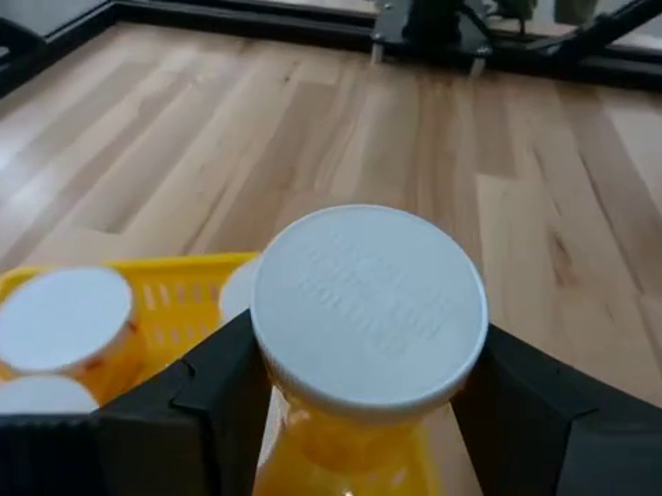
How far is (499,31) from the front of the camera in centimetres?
51.1

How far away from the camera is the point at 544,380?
2.72 inches

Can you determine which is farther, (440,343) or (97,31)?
(97,31)

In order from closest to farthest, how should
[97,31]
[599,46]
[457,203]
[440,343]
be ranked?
[440,343] → [457,203] → [599,46] → [97,31]

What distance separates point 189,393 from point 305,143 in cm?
32.5

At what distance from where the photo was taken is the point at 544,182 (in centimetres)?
35.2

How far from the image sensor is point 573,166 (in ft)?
1.221

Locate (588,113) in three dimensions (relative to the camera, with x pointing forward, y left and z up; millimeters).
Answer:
(441, -252, 132)

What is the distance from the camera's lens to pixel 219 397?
0.066m

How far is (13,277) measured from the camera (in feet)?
0.583

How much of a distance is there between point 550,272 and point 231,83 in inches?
13.23

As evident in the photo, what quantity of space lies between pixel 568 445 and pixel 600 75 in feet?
1.755

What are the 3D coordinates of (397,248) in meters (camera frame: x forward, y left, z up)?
(0.094, -0.014, 0.000)

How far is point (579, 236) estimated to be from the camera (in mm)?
309

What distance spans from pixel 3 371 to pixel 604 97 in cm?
54.7

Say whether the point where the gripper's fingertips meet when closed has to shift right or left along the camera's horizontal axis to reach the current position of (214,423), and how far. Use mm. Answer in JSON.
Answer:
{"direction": "left", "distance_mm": 25}

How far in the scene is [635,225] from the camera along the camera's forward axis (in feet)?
1.053

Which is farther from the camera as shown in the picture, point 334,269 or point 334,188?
point 334,188

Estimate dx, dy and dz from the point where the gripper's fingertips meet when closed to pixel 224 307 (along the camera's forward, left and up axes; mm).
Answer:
(53, 47, -2)

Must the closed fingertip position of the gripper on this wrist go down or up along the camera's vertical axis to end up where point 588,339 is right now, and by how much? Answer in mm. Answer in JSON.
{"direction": "down", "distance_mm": 31}

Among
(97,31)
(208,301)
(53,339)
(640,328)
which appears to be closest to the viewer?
(53,339)

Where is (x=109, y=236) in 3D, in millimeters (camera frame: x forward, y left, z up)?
(281, 141, 7)

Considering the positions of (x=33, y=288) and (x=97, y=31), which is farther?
(x=97, y=31)

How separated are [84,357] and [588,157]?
1.311 ft

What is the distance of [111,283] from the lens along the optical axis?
0.166m

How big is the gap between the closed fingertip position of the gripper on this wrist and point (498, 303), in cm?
17.8

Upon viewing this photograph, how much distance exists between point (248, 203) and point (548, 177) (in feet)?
0.777
